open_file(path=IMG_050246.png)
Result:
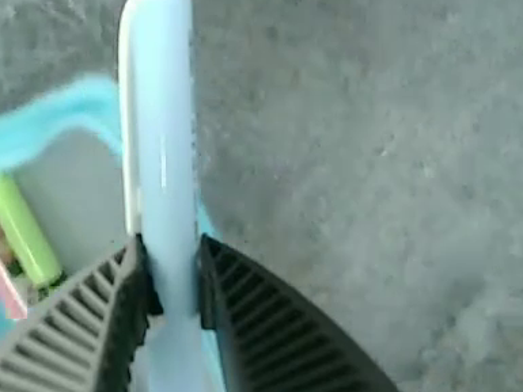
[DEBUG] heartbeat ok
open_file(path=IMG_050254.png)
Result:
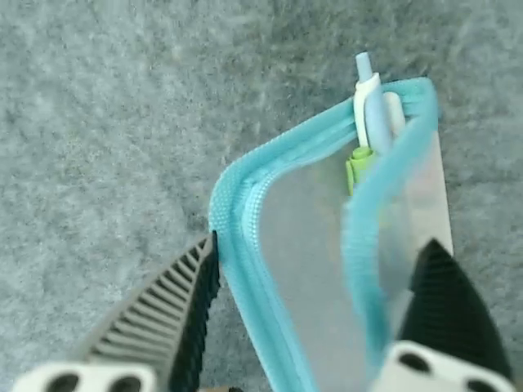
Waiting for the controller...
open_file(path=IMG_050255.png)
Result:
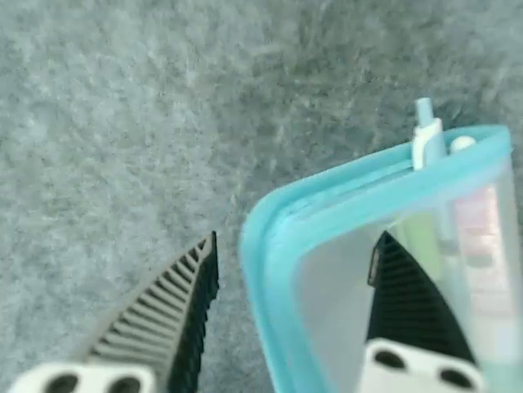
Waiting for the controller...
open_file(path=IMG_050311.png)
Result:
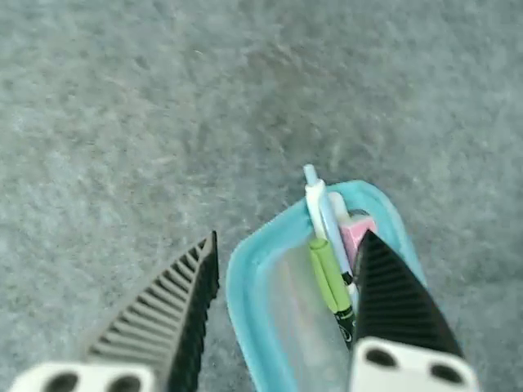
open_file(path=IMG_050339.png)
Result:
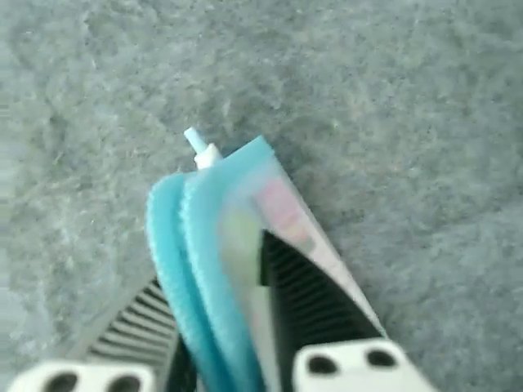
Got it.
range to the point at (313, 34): 6.6 inches.
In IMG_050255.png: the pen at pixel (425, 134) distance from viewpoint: 5.8 inches.
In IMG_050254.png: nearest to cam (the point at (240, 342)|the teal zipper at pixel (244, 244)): The teal zipper at pixel (244, 244).
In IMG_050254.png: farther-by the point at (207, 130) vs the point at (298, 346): 1.2 inches.
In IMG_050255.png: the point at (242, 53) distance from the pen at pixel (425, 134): 3.1 inches.
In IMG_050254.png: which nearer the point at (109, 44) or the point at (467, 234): The point at (109, 44).
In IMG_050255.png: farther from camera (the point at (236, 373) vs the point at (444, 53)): The point at (236, 373).
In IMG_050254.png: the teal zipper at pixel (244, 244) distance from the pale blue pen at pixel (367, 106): 2.9 inches.
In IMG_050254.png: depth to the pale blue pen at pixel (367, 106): 5.9 inches.
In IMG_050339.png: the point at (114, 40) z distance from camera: 6.5 inches.
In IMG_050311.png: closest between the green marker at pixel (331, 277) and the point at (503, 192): The green marker at pixel (331, 277).
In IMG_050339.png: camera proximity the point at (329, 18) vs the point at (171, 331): The point at (171, 331).
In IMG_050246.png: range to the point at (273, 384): 3.6 inches.
